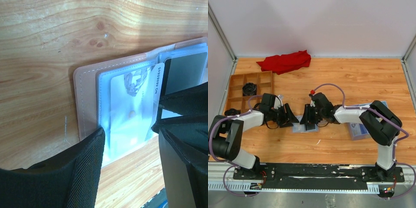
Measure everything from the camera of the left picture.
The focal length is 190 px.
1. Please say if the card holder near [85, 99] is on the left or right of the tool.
Left
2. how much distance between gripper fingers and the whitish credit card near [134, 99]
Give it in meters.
About 0.025 m
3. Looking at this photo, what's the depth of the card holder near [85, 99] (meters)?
About 0.128 m
